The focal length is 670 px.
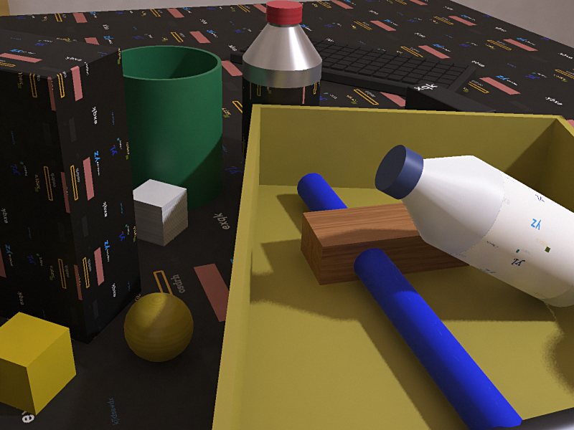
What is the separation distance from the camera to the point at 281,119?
0.560 metres

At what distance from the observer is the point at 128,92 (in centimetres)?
50.1

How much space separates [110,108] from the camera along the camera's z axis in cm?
37.3

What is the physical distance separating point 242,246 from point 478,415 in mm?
150

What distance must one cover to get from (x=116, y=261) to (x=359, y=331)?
0.157 m

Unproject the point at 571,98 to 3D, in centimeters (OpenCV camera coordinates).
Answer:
(35.3, -14.5, 83.2)

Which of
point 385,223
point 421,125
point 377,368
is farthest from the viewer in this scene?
point 421,125

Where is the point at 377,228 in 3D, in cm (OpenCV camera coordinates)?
(6.3, 1.0, 47.0)

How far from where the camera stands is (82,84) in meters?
0.345

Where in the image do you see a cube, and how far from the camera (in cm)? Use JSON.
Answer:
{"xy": [160, 211], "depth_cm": 48.9}

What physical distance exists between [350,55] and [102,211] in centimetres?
58.4

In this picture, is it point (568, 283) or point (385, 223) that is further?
point (385, 223)

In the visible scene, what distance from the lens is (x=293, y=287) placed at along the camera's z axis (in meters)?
0.459

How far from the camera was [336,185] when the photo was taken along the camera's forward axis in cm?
59.0

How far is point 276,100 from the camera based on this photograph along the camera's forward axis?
22.11 inches

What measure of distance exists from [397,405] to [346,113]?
268 mm

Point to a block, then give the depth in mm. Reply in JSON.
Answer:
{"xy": [362, 232], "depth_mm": 465}

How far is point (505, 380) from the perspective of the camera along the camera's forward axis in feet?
1.274

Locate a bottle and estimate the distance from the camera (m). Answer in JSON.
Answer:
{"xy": [486, 220], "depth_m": 0.389}

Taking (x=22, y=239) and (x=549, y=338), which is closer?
(x=22, y=239)
